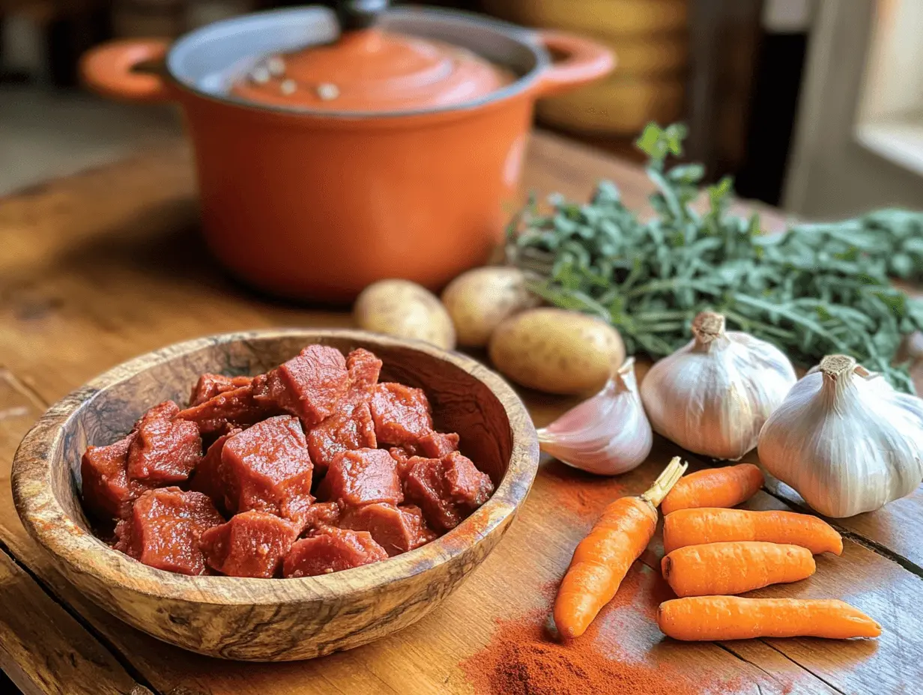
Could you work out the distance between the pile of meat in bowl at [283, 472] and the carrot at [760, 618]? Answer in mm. roughly 193 millimetres
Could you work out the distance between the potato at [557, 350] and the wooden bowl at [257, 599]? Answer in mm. roughly 262 millimetres
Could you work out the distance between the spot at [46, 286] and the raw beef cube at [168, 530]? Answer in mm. roughly 338 millimetres
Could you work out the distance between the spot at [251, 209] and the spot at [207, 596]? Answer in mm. roughly 332 millimetres
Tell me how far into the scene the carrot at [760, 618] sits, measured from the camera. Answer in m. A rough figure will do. It's 0.58 metres away.
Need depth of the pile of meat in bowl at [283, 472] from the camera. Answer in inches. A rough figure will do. About 22 inches.
